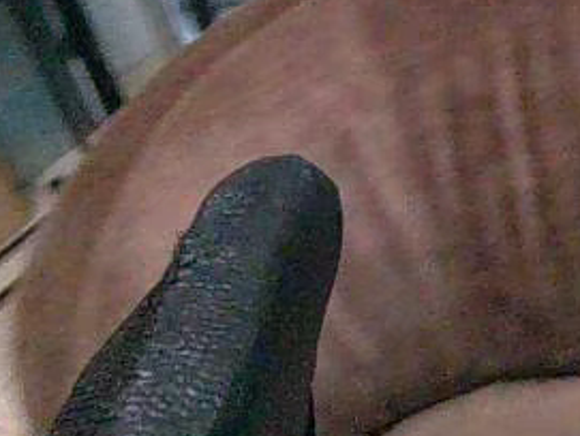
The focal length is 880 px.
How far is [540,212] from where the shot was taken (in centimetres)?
60.5

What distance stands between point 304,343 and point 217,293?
13 millimetres

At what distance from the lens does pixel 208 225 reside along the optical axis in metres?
0.081

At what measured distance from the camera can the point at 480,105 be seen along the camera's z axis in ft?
1.989

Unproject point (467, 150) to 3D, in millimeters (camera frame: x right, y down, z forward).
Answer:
(127, -48, 613)

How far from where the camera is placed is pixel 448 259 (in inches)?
24.80

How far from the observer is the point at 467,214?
620 millimetres

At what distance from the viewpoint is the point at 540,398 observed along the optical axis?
64.3 cm

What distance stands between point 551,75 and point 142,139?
285mm

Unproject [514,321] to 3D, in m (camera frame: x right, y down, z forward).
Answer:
(0.166, 0.077, 0.636)

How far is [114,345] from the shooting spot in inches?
2.73

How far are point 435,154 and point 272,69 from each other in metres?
0.132

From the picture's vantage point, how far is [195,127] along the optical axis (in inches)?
24.30

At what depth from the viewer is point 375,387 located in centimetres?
65.4

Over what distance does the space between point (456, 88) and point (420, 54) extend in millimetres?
37

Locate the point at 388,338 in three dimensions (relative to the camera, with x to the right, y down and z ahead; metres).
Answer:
(0.073, 0.088, 0.644)
